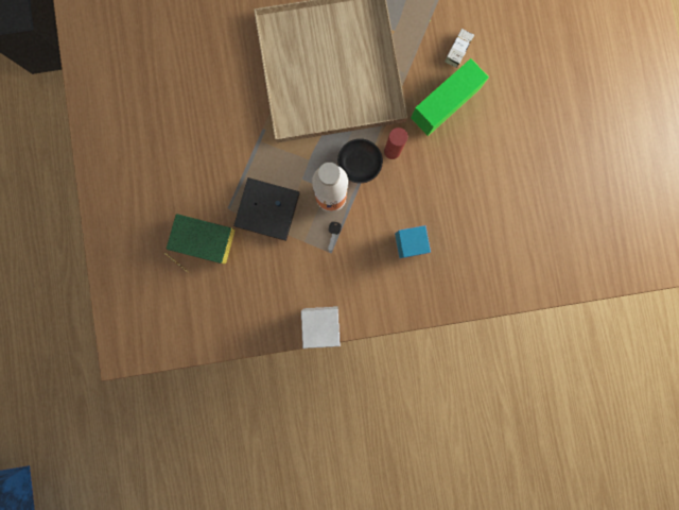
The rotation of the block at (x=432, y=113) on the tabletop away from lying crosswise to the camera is 42°.
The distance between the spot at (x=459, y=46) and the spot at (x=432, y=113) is 15 centimeters.
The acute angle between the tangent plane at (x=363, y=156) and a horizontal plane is 2°.
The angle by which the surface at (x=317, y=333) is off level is 0°.
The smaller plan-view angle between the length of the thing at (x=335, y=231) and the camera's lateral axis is 77°.
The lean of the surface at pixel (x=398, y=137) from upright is 90°.
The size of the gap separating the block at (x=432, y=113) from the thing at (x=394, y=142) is 5 centimeters.
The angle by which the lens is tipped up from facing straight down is 3°.
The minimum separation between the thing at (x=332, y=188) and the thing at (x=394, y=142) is 10 centimeters.
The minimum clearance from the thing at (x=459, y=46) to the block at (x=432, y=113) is 1 centimeter.
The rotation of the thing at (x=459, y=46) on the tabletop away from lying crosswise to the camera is 62°.
